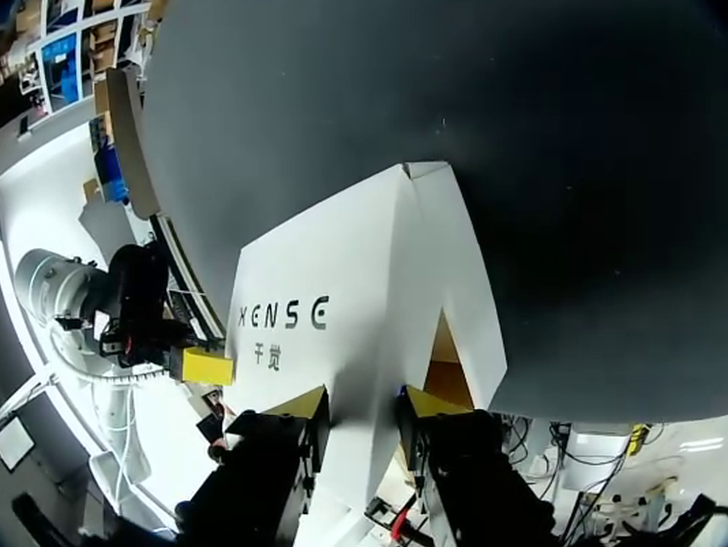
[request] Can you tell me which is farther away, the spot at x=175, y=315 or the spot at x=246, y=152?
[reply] the spot at x=175, y=315
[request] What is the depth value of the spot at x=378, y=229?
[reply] 11.7 centimeters
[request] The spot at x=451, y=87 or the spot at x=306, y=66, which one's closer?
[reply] the spot at x=451, y=87
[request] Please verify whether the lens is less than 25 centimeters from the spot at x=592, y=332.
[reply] yes
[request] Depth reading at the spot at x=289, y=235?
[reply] 17.4 centimeters
